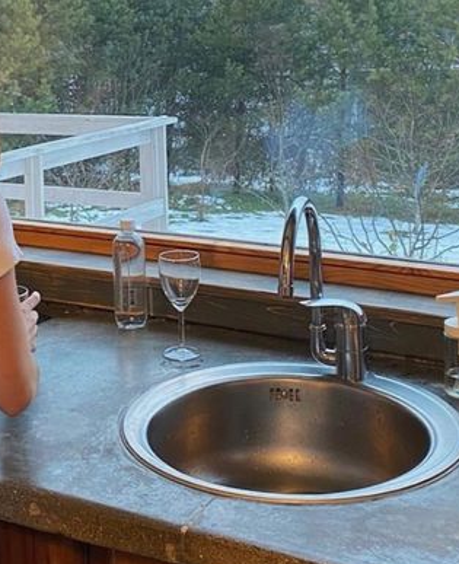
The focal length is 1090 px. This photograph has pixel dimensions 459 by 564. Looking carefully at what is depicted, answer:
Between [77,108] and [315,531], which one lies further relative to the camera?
[77,108]

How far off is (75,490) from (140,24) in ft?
3.40

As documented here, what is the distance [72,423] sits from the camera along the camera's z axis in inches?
64.8

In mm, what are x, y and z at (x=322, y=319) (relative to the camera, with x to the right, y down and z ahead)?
(150, 59, 1821)

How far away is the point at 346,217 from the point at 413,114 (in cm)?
23

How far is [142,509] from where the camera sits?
1391 mm

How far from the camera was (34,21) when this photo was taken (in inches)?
88.0

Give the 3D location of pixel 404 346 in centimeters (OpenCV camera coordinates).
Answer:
(29, 10, 186)

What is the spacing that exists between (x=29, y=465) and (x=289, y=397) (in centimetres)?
49

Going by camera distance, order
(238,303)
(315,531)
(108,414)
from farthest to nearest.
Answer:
(238,303), (108,414), (315,531)

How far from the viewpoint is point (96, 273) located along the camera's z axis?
2.13m

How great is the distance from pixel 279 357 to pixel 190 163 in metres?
0.46

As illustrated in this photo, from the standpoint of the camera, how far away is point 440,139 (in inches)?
74.9

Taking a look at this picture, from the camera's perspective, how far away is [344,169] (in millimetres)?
2001

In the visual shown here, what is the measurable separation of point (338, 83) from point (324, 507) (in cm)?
84

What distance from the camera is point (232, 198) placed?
2121 mm

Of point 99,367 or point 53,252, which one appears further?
point 53,252

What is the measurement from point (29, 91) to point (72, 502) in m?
1.13

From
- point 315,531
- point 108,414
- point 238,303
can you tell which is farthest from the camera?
point 238,303

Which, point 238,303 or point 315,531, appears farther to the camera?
point 238,303

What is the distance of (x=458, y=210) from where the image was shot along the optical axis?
1923 millimetres

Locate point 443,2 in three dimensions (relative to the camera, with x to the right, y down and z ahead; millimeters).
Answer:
(362, -471, 1833)

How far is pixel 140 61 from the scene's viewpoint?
214cm
